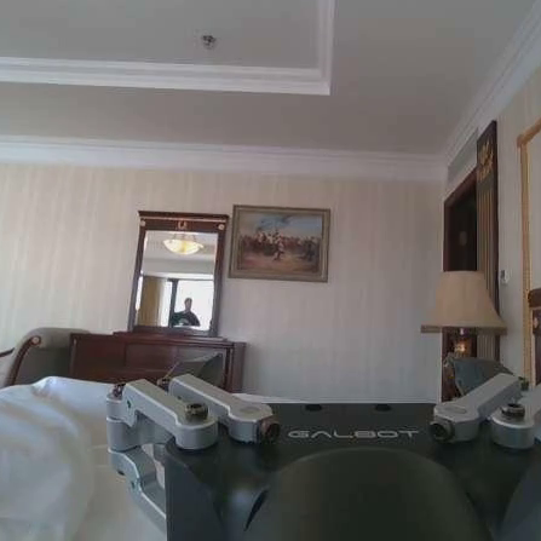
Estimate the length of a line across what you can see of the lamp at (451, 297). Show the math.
Physical size ≈ 39.5 cm
Edge pixels: (441, 273), (471, 342)
Size in the image = √((471 - 441)² + (342 - 273)²) = 75 px
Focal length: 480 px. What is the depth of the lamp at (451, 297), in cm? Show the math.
Depth = focal length × physical size / size in the image = 480 × 39.5 / 75 = 252.8 cm
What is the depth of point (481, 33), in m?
2.444
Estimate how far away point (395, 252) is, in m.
3.924
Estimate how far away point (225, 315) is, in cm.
384.7
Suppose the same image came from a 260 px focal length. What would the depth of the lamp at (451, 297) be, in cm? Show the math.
Depth = focal length × physical size / size in the image = 260 × 39.5 / 75 = 136.9 cm
